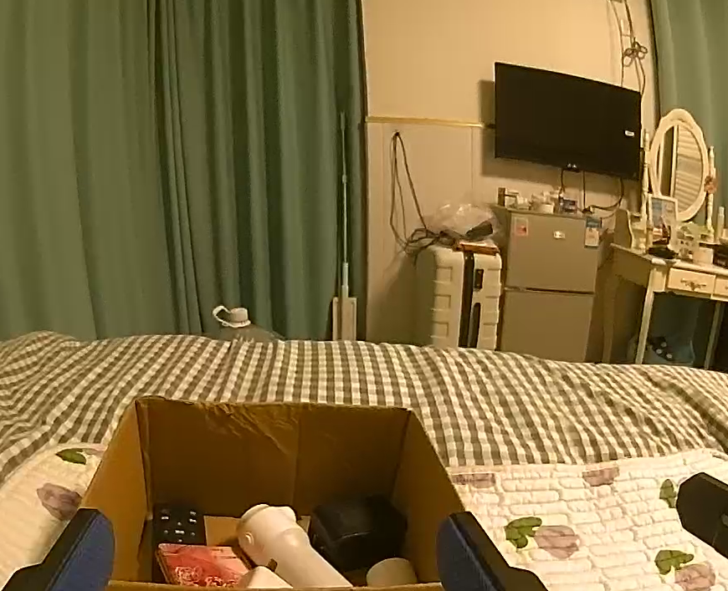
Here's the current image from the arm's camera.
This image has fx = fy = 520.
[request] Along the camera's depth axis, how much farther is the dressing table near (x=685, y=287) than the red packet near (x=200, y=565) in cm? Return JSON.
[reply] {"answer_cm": 157}
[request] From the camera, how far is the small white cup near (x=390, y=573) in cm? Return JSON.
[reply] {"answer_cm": 31}
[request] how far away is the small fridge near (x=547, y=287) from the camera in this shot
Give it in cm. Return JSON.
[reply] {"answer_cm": 197}
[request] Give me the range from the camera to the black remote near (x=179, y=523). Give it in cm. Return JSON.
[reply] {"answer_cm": 34}
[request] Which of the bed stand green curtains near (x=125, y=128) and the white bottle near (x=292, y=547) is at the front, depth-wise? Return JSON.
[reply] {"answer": "white bottle"}
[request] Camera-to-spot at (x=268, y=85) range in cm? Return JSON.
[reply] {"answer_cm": 221}
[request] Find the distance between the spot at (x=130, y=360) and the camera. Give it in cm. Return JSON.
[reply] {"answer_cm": 61}
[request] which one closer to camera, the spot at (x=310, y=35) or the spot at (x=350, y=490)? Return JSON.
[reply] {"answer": "spot at (x=350, y=490)"}
